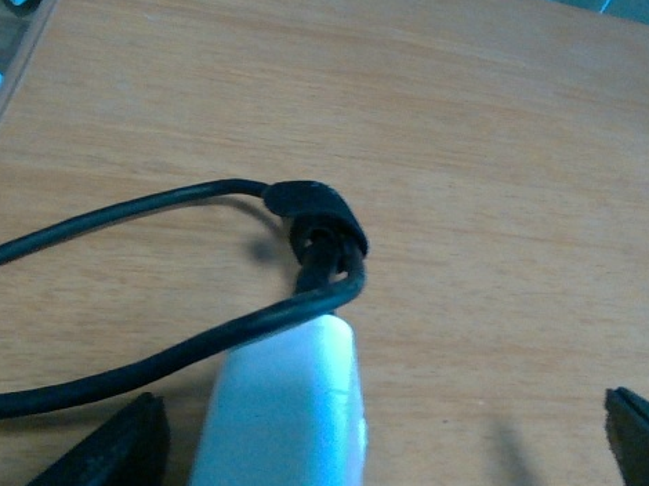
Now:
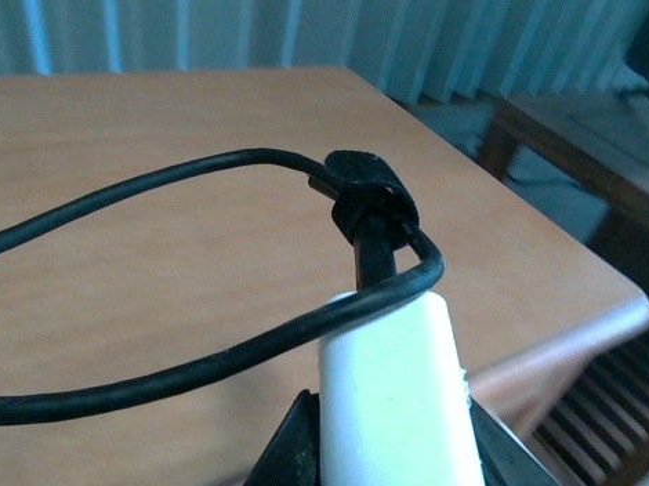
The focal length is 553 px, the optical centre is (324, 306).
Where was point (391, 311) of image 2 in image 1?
moved
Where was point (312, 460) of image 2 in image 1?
on the gripper
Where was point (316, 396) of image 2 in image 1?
on the gripper
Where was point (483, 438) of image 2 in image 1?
on the gripper
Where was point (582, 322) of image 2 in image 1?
out of view
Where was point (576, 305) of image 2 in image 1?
out of view
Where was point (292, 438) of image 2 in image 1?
on the gripper
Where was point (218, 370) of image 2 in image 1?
on the gripper
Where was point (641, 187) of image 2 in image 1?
out of view
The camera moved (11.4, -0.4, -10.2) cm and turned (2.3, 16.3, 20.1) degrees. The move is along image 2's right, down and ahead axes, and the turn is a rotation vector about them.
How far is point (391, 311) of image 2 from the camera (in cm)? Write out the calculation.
Same point in image 1: it moved, so can't triangulate
Depth ≈ 8.8 cm
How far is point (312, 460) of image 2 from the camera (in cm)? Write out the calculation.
Same point in image 1: it moves with the camera, so can't triangulate
Depth ≈ 7.9 cm
